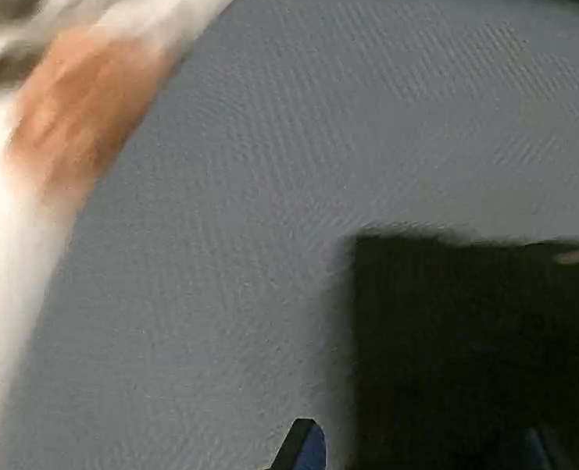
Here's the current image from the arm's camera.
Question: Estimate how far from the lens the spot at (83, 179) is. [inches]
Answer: approximately 13.2 inches

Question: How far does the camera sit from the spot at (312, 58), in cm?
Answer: approximately 39.9 centimetres

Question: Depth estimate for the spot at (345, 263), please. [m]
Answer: approximately 0.279 metres

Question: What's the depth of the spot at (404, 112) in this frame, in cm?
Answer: approximately 34.7 centimetres

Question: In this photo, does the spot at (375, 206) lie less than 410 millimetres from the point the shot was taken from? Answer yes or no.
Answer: yes

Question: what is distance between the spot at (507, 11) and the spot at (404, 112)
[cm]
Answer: approximately 22.1 centimetres

